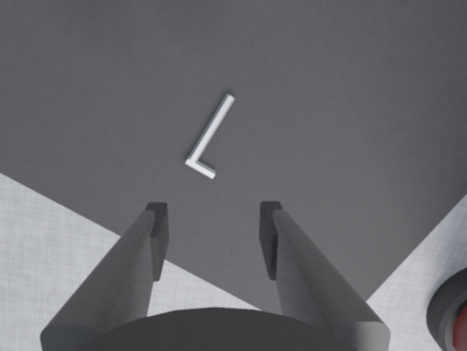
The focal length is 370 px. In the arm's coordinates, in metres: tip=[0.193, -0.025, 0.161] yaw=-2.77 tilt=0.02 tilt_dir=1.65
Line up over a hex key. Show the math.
Hex key: pixel (207, 137)
Going straight down, the gripper lands at: (214, 150)
Offset right in the picture ≈ -0.005 m
Offset up in the picture ≈ 0.010 m
Picture right, in the arm's axes = (cos(yaw), sin(yaw)) = (cos(-2.77), sin(-2.77)) = (-0.932, -0.363)
Picture up, in the arm's axes = (-sin(yaw), cos(yaw)) = (0.363, -0.932)
Move = offset right · picture right + offset up · picture up = -0.005 · (-0.932, -0.363) + 0.010 · (0.363, -0.932) = (0.008, -0.008) m
New position = tip + move = (0.193, -0.025) + (0.008, -0.008) = (0.201, -0.033) m
Length of the move = √(0.008² + (-0.008)²) = 0.011 m
Lined up to begin with (within 0.02 m)? 0.011 < 0.02, so yes
